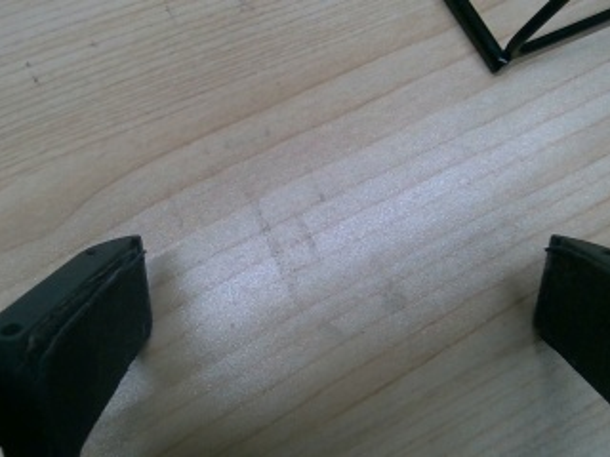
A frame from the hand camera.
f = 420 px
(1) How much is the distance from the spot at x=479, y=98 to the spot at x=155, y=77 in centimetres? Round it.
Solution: 9 centimeters
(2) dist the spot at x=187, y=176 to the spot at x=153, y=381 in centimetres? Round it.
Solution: 5 centimeters
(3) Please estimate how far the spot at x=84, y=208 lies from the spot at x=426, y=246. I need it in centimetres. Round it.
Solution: 9 centimeters
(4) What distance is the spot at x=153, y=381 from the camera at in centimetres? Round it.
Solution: 10 centimeters
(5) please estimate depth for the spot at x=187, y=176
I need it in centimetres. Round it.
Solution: 11 centimeters
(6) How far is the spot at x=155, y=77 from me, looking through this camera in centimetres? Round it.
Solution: 12 centimeters
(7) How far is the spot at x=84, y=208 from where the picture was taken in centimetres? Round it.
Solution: 11 centimeters
